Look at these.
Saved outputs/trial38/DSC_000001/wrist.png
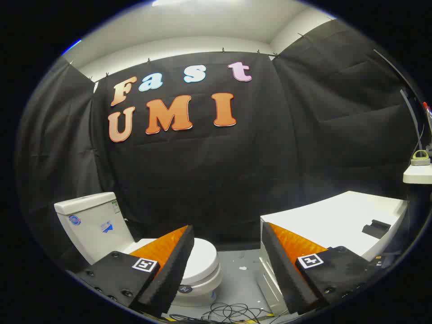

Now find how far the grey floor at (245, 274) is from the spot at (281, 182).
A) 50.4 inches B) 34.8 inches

B

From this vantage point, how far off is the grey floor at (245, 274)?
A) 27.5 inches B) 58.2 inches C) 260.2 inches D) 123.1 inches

A

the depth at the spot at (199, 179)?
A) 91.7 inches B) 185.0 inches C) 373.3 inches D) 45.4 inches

D

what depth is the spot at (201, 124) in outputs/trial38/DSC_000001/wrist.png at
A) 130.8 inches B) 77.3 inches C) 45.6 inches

C

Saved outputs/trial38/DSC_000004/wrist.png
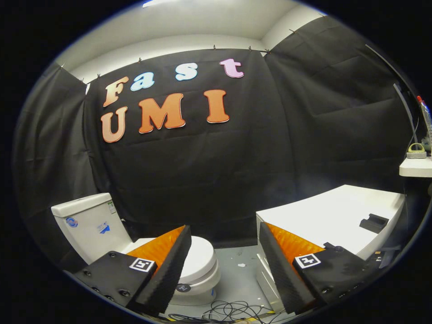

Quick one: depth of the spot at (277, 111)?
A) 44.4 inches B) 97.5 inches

A

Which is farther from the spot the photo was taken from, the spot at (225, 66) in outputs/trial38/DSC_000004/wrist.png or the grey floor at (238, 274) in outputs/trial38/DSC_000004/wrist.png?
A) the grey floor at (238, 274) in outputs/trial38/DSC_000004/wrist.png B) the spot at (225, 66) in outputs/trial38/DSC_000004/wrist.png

B

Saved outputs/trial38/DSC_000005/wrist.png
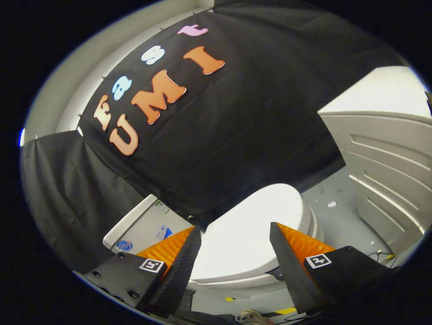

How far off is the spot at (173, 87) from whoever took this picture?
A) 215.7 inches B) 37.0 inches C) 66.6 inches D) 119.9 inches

B

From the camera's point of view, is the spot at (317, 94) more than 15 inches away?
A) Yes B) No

A

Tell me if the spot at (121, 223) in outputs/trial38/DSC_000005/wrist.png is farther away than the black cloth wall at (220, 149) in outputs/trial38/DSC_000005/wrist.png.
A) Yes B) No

B

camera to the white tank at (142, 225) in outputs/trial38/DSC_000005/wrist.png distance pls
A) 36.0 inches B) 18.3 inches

B

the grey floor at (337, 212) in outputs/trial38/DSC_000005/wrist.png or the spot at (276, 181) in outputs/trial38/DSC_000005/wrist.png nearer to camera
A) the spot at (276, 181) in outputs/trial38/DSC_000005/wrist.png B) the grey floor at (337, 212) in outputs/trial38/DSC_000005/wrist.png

B

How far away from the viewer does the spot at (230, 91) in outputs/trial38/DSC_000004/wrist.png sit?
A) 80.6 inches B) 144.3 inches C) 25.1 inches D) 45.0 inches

D

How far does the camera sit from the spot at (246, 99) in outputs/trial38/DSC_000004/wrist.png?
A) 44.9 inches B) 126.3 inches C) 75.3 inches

A

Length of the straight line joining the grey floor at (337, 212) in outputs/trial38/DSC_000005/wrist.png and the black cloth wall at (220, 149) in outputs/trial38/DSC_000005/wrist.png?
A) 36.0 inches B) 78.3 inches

A

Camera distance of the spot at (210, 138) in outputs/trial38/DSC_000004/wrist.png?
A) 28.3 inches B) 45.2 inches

B

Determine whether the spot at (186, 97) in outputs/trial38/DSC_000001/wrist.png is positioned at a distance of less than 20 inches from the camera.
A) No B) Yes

A

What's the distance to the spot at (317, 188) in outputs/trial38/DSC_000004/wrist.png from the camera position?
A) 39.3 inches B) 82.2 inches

A

